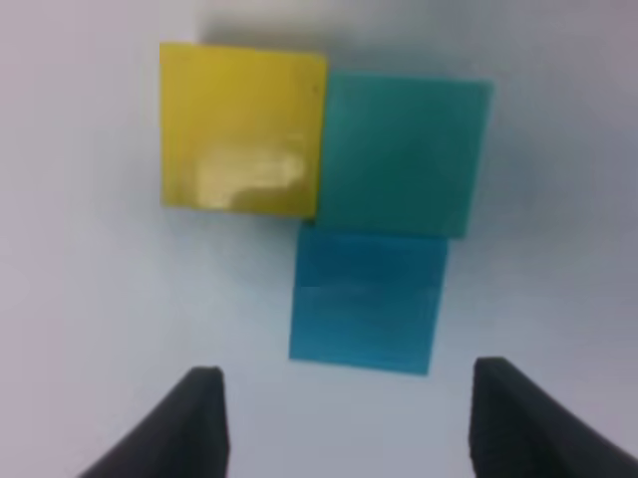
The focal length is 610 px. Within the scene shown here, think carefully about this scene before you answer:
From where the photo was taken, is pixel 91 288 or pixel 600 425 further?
pixel 91 288

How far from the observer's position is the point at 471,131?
146 millimetres

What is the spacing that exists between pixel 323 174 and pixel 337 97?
19mm

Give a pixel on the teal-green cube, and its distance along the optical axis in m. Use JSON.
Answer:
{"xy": [402, 154], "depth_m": 0.148}

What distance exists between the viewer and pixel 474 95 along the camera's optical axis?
0.143m

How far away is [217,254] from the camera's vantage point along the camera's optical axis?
19.7 cm

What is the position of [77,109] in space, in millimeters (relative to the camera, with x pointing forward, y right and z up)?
(184, -73, 39)

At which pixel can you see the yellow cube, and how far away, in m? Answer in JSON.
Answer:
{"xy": [242, 129], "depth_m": 0.147}

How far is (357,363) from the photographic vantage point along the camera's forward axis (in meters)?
0.164

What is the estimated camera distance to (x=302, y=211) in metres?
0.152

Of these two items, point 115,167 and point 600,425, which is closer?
point 600,425

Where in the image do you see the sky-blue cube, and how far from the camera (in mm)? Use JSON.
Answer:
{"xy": [367, 300], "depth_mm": 159}

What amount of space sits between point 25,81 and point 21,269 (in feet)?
0.201

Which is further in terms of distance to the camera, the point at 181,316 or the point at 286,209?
the point at 181,316

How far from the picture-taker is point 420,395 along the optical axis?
207 mm

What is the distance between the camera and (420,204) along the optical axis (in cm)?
15.1

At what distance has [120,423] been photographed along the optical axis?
100 millimetres

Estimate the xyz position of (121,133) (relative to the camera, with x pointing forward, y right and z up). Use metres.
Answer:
(0.186, -0.061, 0.032)

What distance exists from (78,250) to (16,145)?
37 mm
